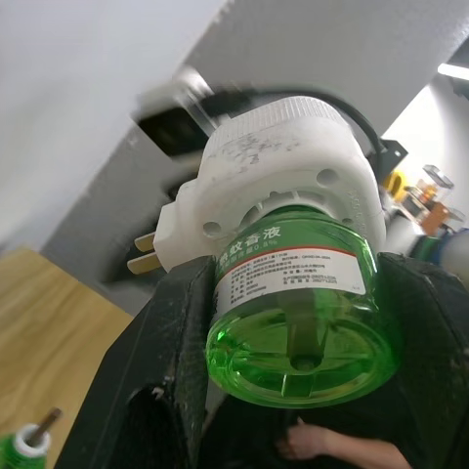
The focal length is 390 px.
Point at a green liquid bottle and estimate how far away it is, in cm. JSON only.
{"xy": [303, 332], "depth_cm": 7.5}
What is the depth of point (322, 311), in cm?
7.2
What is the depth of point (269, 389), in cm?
8.8
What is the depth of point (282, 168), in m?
0.099
